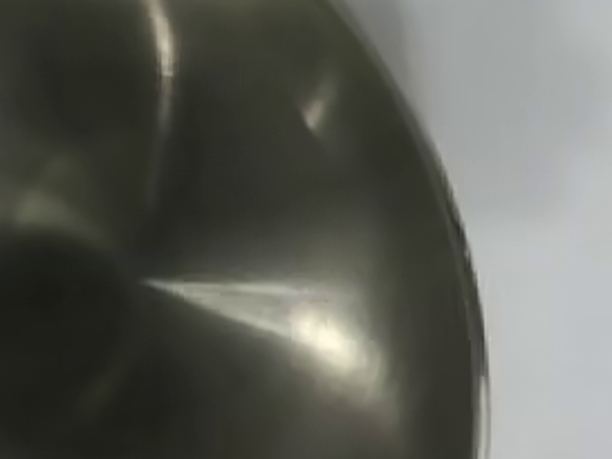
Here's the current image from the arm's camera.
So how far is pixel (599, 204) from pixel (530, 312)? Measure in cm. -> 2.9 cm.
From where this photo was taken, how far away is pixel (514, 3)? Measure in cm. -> 25.9 cm.
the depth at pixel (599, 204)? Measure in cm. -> 25.6 cm.
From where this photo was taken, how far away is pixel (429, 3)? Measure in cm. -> 26.4 cm.
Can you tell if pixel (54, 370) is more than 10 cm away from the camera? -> Yes.
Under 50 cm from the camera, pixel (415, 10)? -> Yes.
